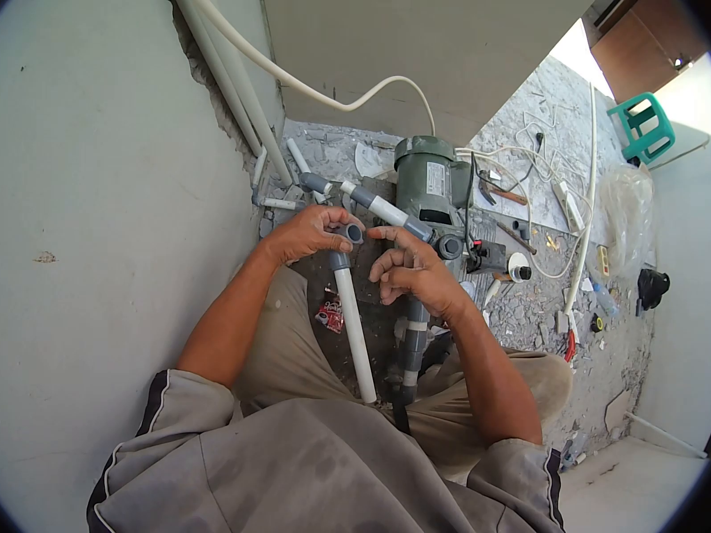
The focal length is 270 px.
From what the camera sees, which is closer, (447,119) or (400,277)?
(400,277)

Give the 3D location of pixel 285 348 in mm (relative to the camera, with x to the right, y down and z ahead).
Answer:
(-129, 156, 488)

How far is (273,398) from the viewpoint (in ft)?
1.467

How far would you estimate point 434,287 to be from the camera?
33.8cm

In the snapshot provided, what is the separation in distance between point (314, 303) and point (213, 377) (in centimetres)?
46.5

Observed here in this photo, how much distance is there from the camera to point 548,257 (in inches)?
33.12

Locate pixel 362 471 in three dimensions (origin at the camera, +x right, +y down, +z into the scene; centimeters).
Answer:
(0.9, 18.0, 19.1)

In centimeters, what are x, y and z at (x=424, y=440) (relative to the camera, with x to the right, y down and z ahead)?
(12.5, 30.8, 40.2)

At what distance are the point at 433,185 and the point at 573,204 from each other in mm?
718

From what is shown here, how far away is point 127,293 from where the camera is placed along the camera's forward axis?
23.0 cm

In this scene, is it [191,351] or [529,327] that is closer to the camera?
[191,351]

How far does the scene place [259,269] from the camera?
380 mm

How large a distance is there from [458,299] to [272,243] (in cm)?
27.2

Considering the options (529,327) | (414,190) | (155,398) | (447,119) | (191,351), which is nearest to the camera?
(155,398)

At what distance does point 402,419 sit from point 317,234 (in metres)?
0.365

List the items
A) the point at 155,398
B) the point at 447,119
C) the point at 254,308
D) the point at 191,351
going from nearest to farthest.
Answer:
the point at 155,398
the point at 191,351
the point at 254,308
the point at 447,119

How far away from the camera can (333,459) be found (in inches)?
7.96

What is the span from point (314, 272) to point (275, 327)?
0.306 meters

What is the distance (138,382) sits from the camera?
0.808ft

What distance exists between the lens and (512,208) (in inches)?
32.95

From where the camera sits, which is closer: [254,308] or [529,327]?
[254,308]

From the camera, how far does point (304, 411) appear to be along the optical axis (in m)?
0.326

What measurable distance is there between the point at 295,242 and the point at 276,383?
0.267m
